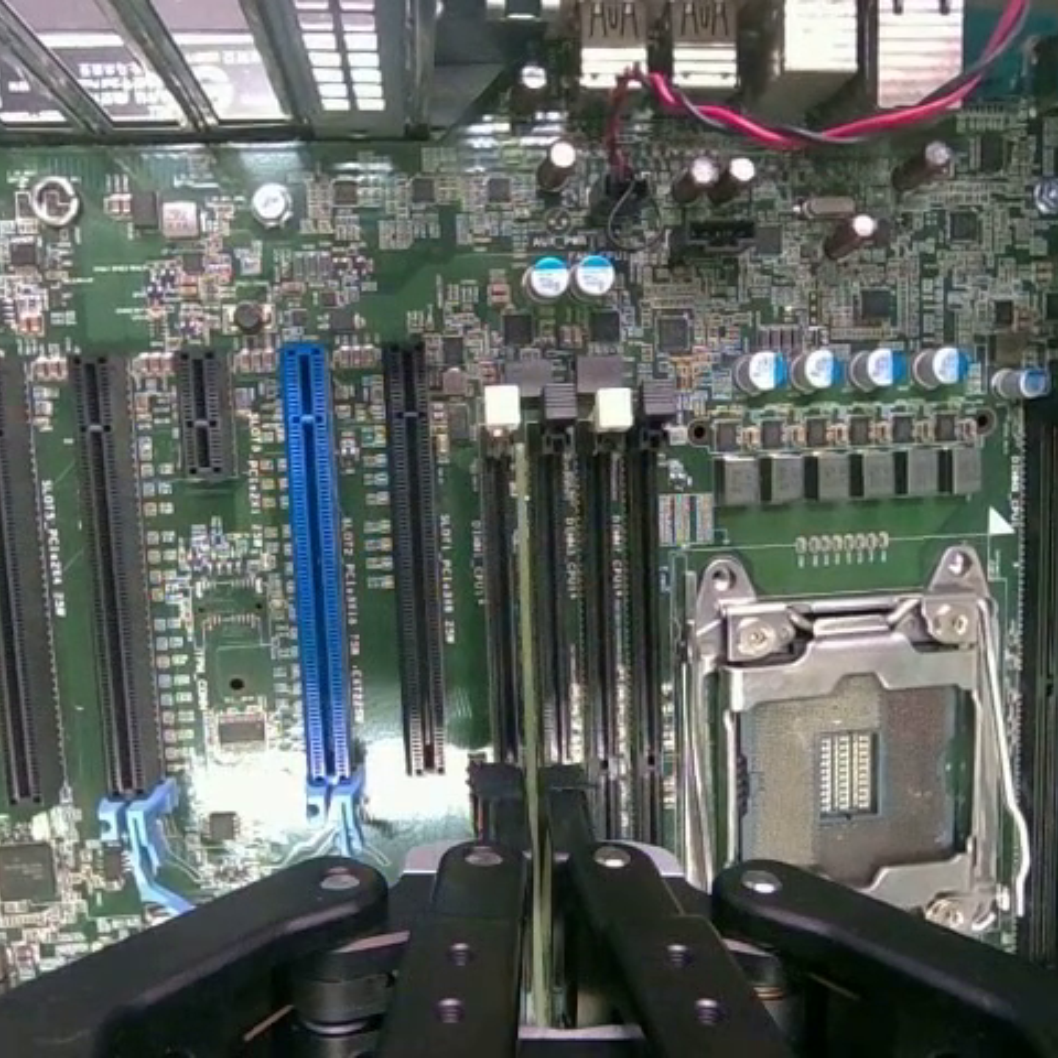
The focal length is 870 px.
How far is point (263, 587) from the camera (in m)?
0.185
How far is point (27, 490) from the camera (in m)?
0.176
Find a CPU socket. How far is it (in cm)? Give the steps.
Pixel: (845, 759)
Edge pixels: (679, 753), (1007, 737)
Apparent size = √((1007 − 679)² + (753 − 737)²) = 328 px
Real size ≈ 7.8 cm
Distance from the camera = focal length × real size / apparent size = 870 × 7.8 / 328 = 20.7 cm
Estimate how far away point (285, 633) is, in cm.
18.6
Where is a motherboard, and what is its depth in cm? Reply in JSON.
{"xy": [263, 494], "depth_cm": 18.3}
